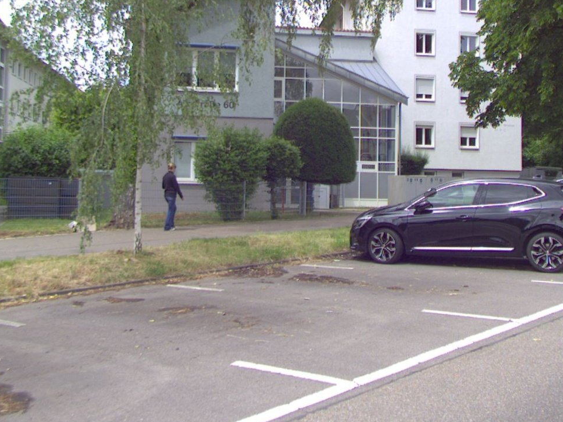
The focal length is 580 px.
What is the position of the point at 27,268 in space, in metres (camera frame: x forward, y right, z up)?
(8.53, -3.68, -0.79)

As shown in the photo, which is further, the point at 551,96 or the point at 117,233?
the point at 551,96

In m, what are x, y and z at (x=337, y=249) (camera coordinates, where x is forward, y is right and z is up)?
(11.25, 1.07, -0.70)

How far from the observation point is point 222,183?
16.9m

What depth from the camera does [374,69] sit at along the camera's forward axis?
99.3ft

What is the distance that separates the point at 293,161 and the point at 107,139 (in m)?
10.0

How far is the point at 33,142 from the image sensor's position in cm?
1779

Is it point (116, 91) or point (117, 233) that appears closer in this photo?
point (116, 91)

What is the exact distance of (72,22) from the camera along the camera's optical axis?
8724 mm

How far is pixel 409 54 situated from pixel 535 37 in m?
8.97

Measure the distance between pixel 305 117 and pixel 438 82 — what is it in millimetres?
16682

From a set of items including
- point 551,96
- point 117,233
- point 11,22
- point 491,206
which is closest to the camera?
point 11,22

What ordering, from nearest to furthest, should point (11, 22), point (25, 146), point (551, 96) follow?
point (11, 22) → point (25, 146) → point (551, 96)

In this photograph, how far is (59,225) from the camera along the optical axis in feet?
50.3

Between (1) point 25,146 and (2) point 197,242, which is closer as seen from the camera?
(2) point 197,242

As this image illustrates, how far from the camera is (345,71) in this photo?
26.5 m

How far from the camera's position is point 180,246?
1074 cm

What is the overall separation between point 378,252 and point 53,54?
6.20 m

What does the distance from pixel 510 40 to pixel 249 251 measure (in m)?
15.8

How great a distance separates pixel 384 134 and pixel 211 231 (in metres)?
17.4

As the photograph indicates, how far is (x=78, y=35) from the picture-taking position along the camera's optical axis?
948 centimetres

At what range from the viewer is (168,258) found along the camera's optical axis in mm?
9277

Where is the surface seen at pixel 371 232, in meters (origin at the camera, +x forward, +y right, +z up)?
(10.32, 1.60, -0.36)
